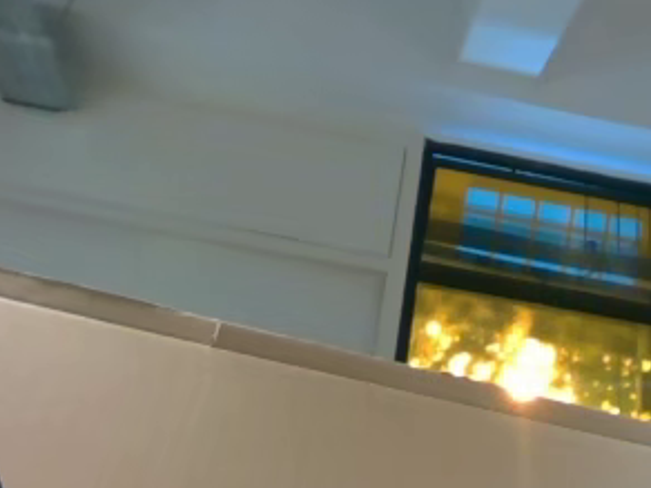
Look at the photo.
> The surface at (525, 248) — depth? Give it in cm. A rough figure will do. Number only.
270
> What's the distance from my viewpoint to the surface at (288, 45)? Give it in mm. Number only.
2539
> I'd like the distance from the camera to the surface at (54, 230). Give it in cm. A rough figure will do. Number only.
267
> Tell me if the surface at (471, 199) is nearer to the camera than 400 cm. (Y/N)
Y
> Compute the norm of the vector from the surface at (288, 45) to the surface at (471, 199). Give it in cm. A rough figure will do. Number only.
90
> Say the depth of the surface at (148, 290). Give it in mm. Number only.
2594
